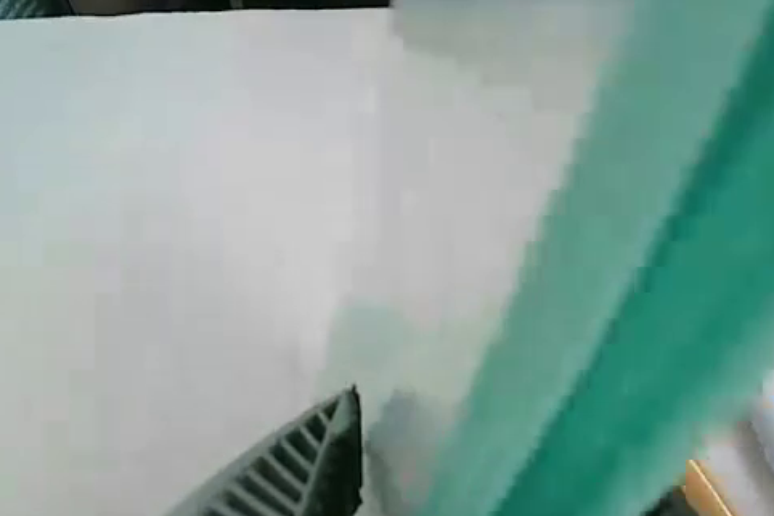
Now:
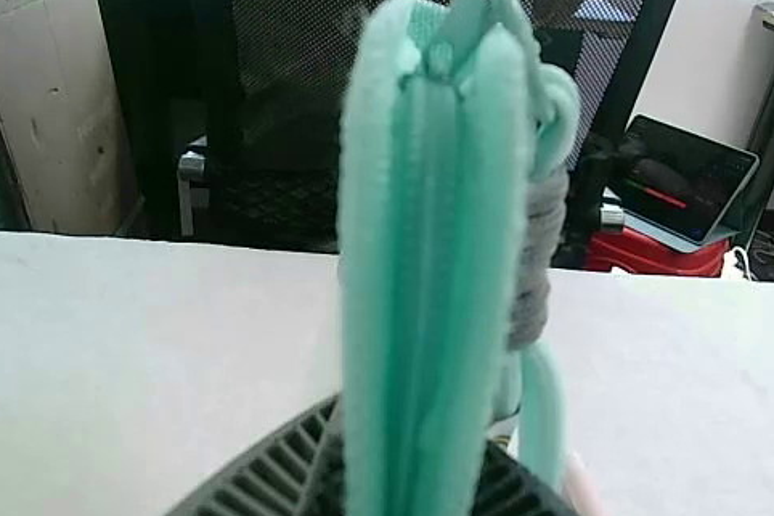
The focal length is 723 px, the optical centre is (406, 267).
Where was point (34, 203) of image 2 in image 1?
out of view
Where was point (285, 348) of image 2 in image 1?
[348, 113]
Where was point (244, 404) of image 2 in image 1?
[315, 175]
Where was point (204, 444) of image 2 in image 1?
[281, 218]
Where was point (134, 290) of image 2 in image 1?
[185, 68]
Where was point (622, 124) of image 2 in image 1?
out of view
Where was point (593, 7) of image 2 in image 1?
out of view
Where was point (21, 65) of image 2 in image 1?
out of view
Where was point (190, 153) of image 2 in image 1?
out of view
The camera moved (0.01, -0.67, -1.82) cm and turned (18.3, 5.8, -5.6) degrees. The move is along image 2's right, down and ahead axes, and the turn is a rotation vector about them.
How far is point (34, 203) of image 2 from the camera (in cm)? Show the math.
Same point in image 1: out of view, so can't triangulate
Depth ≈ 91.5 cm
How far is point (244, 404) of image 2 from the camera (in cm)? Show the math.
Same point in image 1: (315, 175)
Lens distortion: small
Corrected for the turn = (315, 175) rotated by (-18.3, -5.8, 5.6) degrees = (236, 396)
Disparity in x = 236 - 244 = -8 px, too small to triangulate
Depth ≈ 34.2 cm
